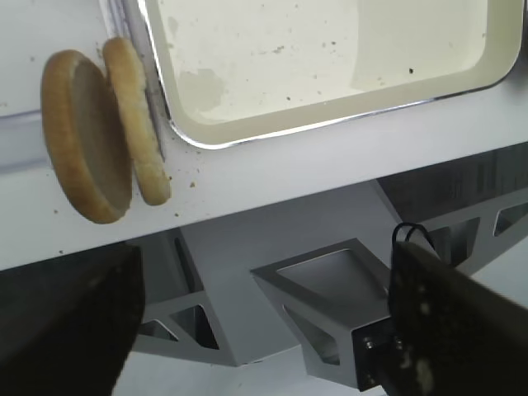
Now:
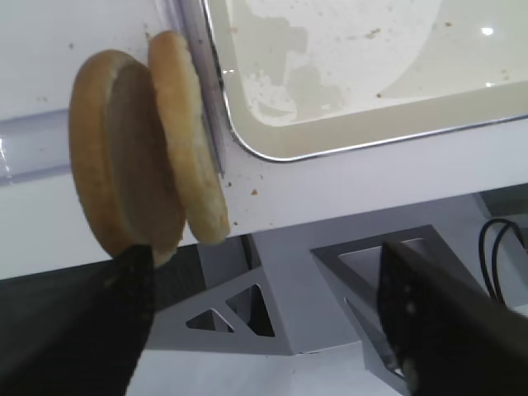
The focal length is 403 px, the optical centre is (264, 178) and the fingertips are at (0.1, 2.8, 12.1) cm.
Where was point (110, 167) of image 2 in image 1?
[75, 122]
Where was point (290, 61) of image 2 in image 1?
[216, 71]
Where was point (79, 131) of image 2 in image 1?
[50, 97]
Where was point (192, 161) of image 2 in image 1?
[138, 116]
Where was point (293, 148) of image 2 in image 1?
[223, 138]
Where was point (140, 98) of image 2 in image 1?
[94, 90]
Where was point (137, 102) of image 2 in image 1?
[92, 90]
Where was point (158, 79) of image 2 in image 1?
[112, 63]
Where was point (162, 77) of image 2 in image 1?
[115, 62]
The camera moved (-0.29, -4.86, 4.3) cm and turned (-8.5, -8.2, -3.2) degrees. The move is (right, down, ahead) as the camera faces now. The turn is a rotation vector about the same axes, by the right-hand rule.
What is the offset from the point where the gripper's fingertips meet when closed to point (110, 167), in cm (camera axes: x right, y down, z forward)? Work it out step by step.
Match in image 1: (75, 122)
Lens distortion: small
Without the rotation = (75, 122) rotated by (8.5, 8.2, 3.2) degrees = (141, 55)
Parallax in y = 55 − 167 = -112 px
Pixels from centre = 55 − 178 = -123 px
Depth = (focal length × move down − pixels from centre × move ahead) / parallax = (403 × (-4.86) − (-123) × 4.3) / (-112) = (-1958.58 − (-528.9)) / (-112) = -1429.68 / (-112) = 12.8 cm
Right of the camera = (x − centre x) × depth / focal length = (110 − 264) × 12.8 / 403 = -4.9 cm
Down from the camera = (y − centre y) × depth / focal length = (167 − 178) × 12.8 / 403 = -0.3 cm
From the fingertips = (right, down, depth) − fingertips = (-4.9, -0.3, 12.8) − (0.1, 2.8, 12.1) = (-5.0, -3.1, 0.7) cm
Would the fingertips close on that exact spot? no
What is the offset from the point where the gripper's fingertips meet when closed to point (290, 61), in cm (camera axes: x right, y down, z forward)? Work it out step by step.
Match in image 1: (216, 71)
Lens distortion: small
Without the rotation = (216, 71) rotated by (8.5, 8.2, 3.2) degrees = (281, 4)
Parallax in y = 4 − 61 = -57 px
Pixels from centre = 4 − 178 = -174 px
Depth = (focal length × move down − pixels from centre × move ahead) / parallax = (403 × (-4.86) − (-174) × 4.3) / (-57) = (-1958.58 − (-748.2)) / (-57) = -1210.38 / (-57) = 21.2 cm
Right of the camera = (x − centre x) × depth / focal length = (290 − 264) × 21.2 / 403 = 1.4 cm
Down from the camera = (y − centre y) × depth / focal length = (61 − 178) × 21.2 / 403 = -6.2 cm
From the fingertips = (right, down, depth) − fingertips = (1.4, -6.2, 21.2) − (0.1, 2.8, 12.1) = (1.3, -9.0, 9.1) cm
Would the fingertips close on that exact spot? no
